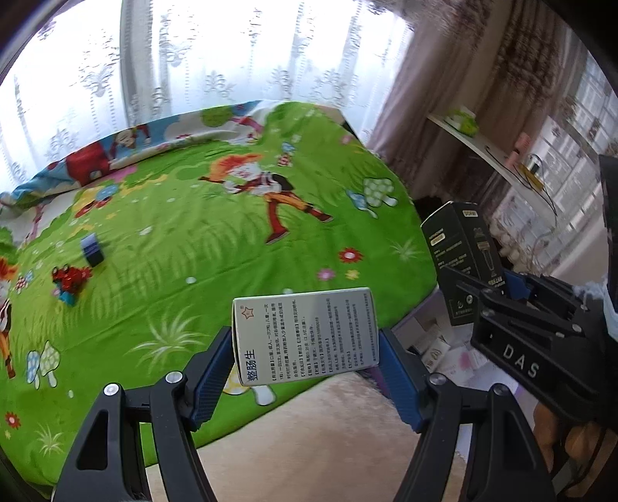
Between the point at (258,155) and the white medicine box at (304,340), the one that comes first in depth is the white medicine box at (304,340).
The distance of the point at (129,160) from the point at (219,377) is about 21 in.
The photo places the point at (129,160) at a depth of 15 in.
